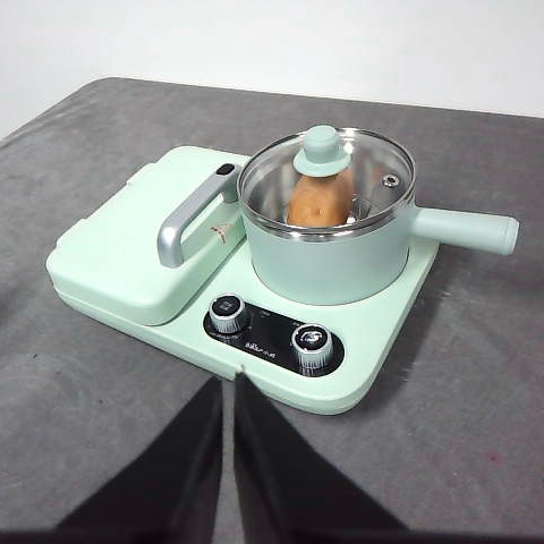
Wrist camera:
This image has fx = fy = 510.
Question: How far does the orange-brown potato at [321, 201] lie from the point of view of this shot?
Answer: 17.7in

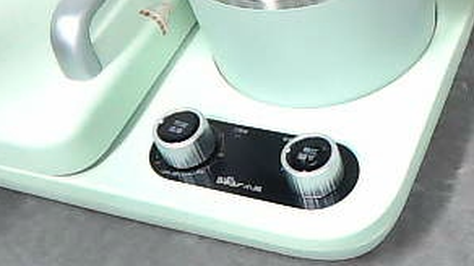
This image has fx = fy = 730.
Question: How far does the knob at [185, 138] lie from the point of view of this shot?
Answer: 16.9in

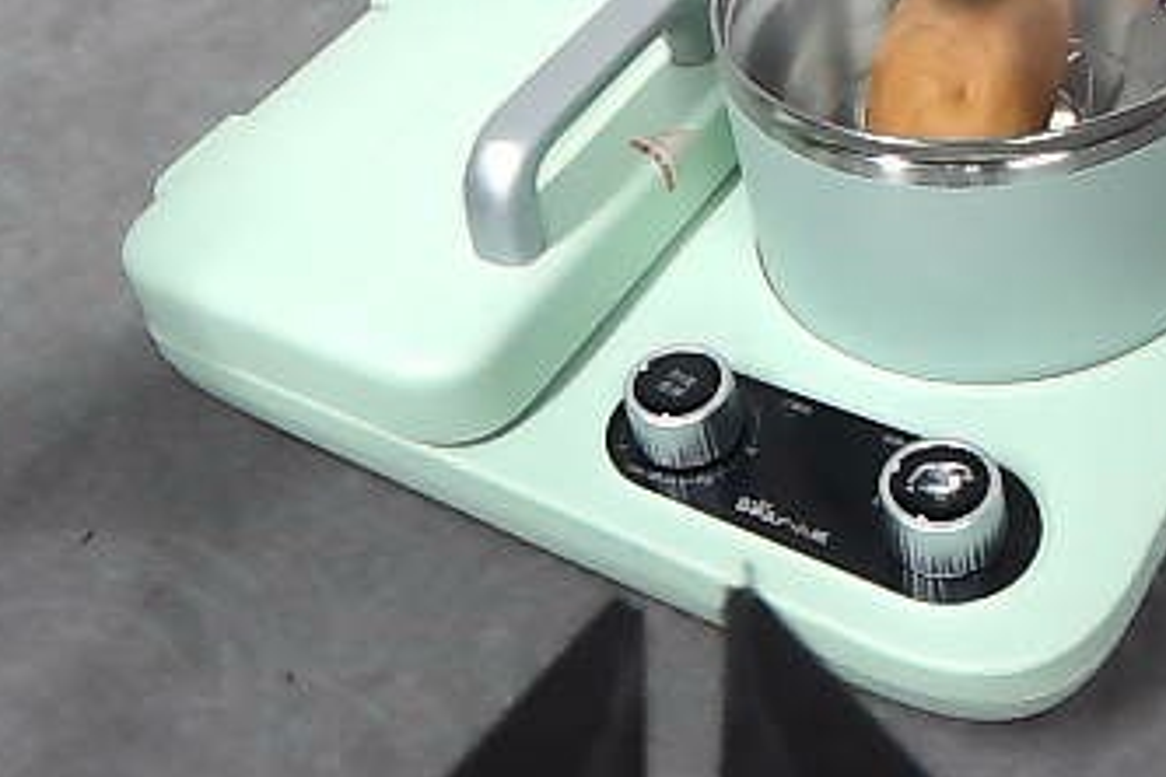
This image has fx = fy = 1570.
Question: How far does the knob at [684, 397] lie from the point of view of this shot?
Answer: 18.0in

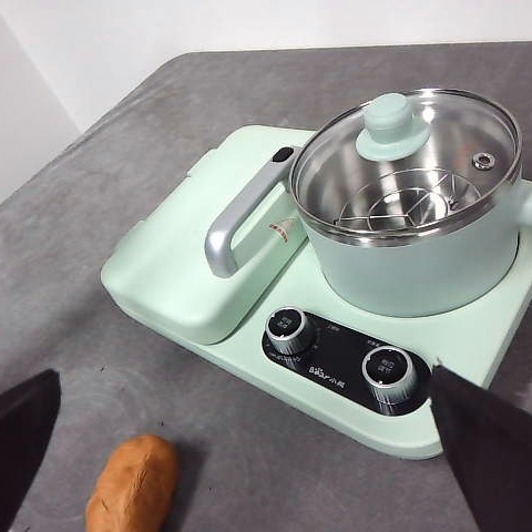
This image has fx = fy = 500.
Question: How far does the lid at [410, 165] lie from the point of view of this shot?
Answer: 13.7in

